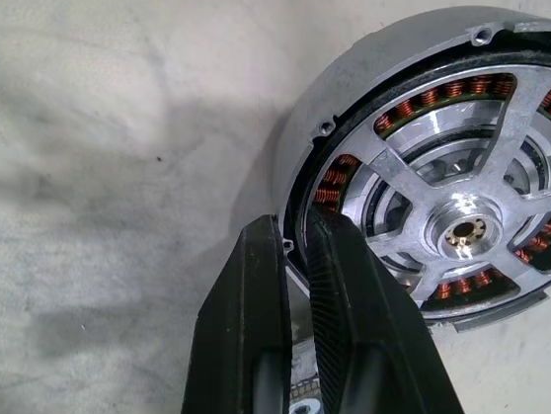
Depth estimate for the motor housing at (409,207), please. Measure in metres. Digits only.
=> 0.100
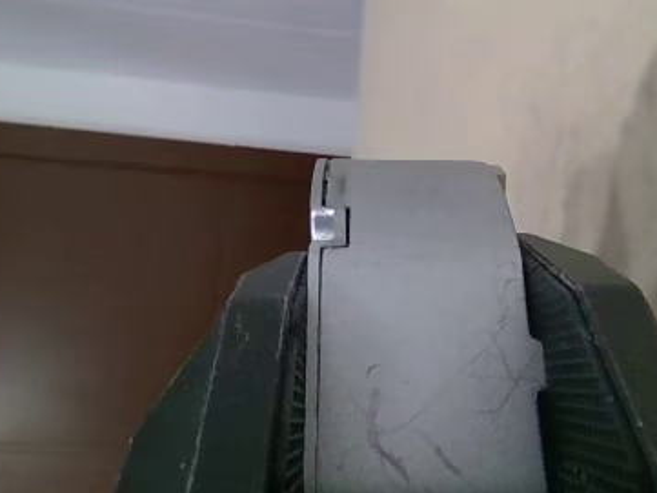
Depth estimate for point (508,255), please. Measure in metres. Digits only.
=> 0.086
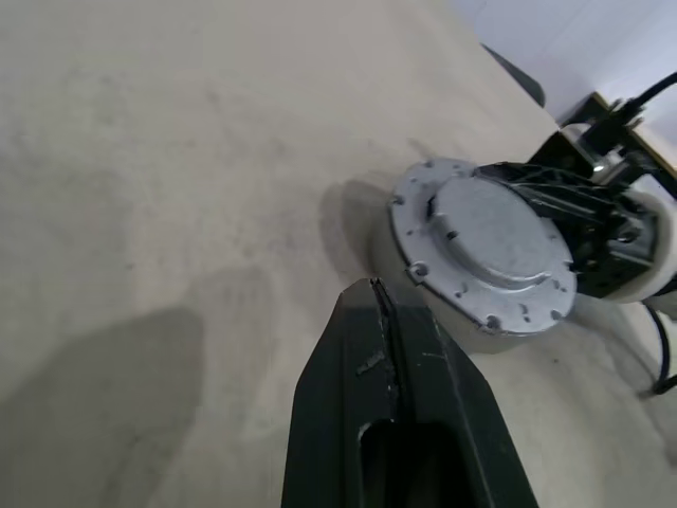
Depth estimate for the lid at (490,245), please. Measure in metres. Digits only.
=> 0.181
